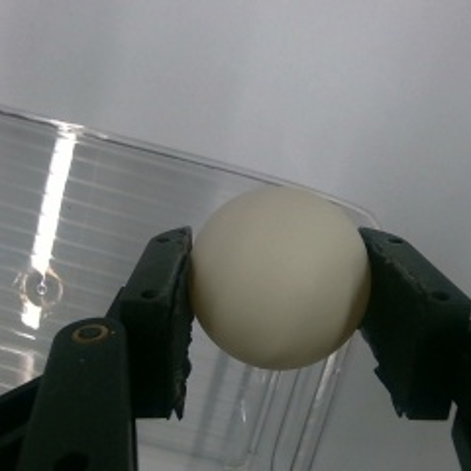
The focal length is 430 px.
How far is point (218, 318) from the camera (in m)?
0.079
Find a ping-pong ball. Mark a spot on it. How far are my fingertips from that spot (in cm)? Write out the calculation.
Where the fingertips would meet: at (273, 264), depth ≈ 11.4 cm
Ping-pong ball: at (279, 256), depth ≈ 7.6 cm
Forward = object depth - fingertip depth = 7.6 - 11.4 = -3.8 cm
Right of the fingertips ≈ -0.2 cm
Down from the fingertips ≈ -0.4 cm
Distance = √(forward² + right² + down²) = √((-3.8)² + (-0.2)² + (-0.4)²) = 3.8 cm
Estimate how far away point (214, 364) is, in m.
0.231
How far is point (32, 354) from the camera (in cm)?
22.7
